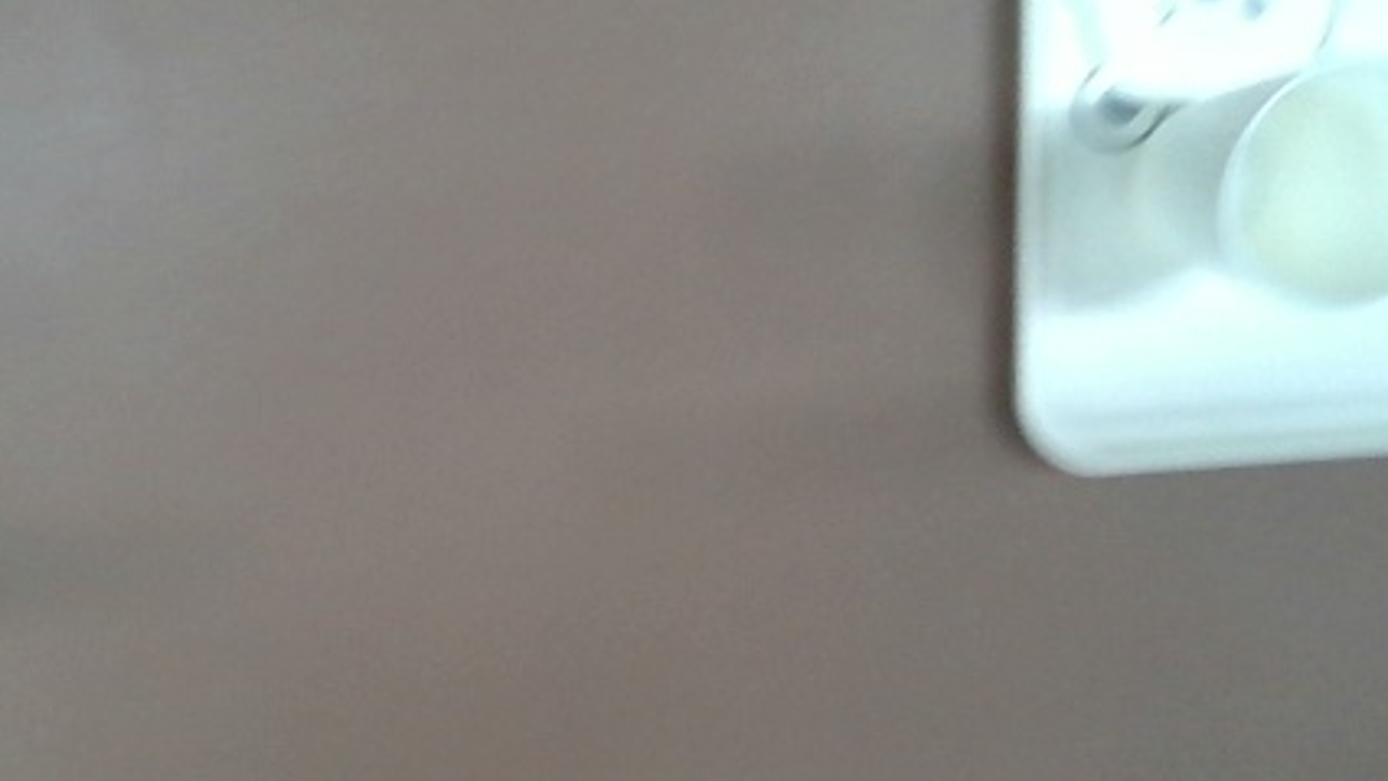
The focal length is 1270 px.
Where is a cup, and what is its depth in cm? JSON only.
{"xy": [1327, 181], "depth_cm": 42.8}
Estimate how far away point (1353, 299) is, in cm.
39.0
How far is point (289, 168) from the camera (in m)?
0.456
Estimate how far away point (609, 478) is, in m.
0.483
